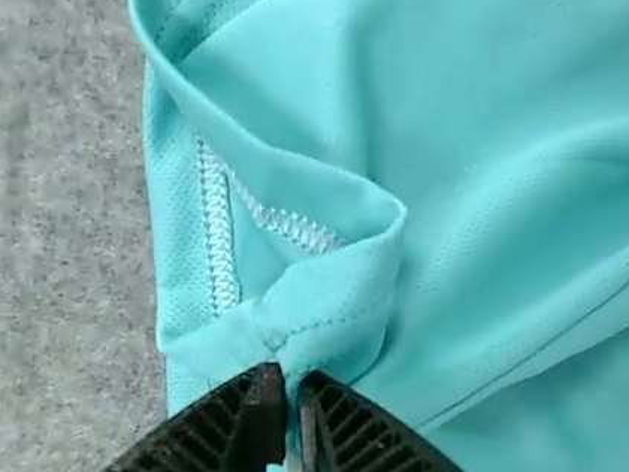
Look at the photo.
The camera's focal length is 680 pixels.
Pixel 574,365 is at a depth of 6.5 in.
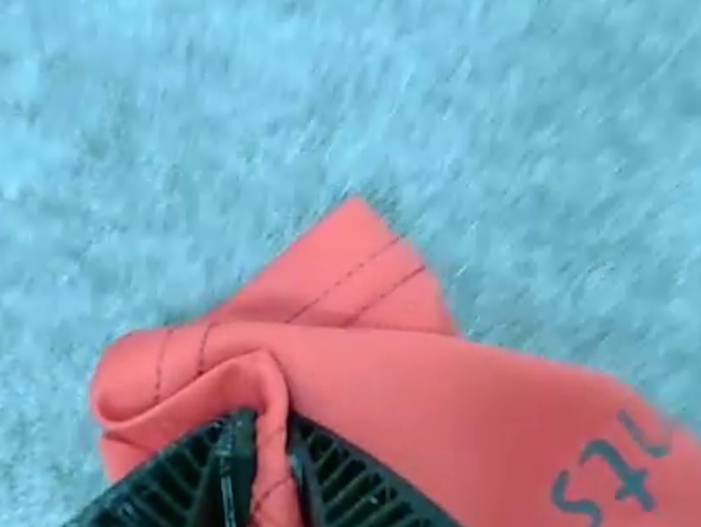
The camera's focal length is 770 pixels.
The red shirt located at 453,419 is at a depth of 5.3 in.
